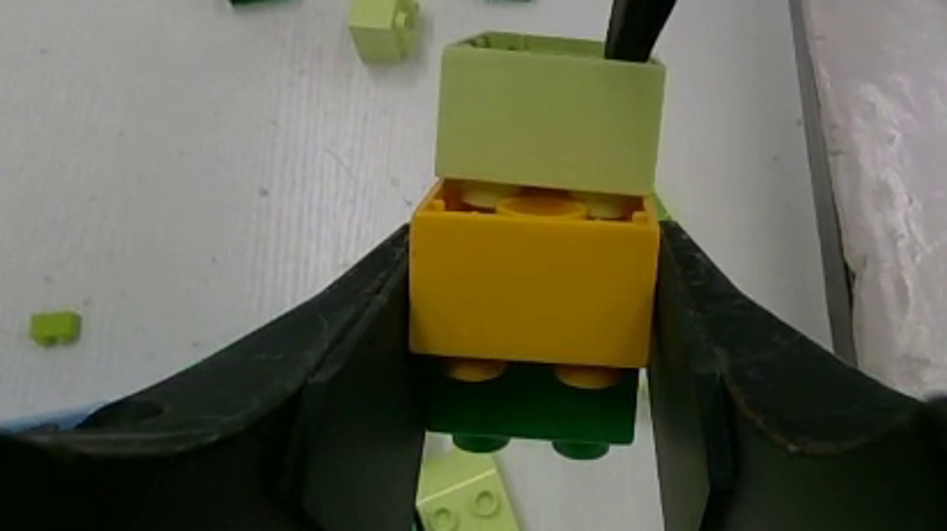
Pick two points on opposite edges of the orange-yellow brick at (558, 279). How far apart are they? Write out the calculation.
Real size: about 3.1 cm
Endpoints: (409, 265), (654, 288)
Apparent size = sqrt((654 - 409)^2 + (288 - 265)^2) = 246 px
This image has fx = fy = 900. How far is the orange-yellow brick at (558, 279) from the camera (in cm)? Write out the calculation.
Depth = focal length * real size / apparent size = 900 * 3.1 / 246 = 11.3 cm
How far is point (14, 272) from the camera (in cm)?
37.3
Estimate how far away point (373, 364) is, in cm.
9.8
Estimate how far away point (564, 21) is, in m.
0.423
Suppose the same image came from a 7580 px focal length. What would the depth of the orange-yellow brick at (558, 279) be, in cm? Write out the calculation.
Depth = focal length * real size / apparent size = 7580 * 3.1 / 246 = 95.5 cm
